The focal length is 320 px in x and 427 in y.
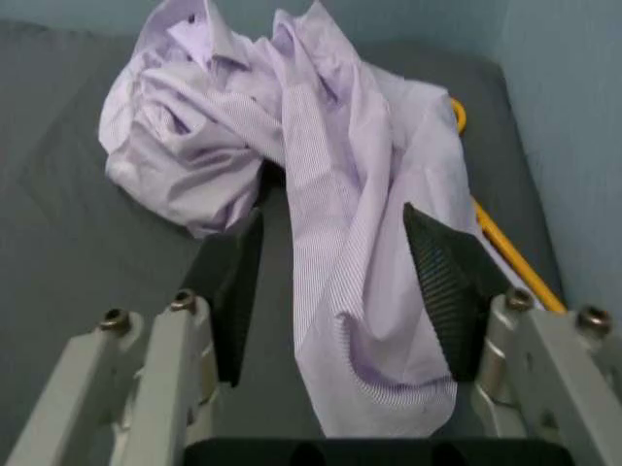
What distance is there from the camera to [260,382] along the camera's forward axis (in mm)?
279

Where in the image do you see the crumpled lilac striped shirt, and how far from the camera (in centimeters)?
[321, 145], 31.0 centimeters

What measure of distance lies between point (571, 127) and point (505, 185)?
0.245 ft

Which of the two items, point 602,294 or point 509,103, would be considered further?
point 509,103

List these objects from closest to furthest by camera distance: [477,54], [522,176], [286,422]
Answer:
[286,422]
[522,176]
[477,54]

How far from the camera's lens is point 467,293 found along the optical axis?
91 millimetres

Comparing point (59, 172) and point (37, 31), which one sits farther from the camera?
point (37, 31)

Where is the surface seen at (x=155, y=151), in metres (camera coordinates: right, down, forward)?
(-0.154, -0.063, 0.317)

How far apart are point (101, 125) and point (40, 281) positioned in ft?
0.51

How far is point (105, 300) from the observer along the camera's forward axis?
32.0 cm

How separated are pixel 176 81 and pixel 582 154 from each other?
0.42 metres

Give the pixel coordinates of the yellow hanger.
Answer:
(497, 244)

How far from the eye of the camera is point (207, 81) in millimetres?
334

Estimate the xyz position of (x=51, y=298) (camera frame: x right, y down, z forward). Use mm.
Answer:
(-265, 49, 324)

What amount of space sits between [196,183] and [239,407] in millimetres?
166

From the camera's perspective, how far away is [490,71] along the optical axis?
500 millimetres

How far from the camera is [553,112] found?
36.5cm

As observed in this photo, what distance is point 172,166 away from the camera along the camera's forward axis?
0.32 meters

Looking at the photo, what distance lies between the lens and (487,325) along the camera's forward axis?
89mm
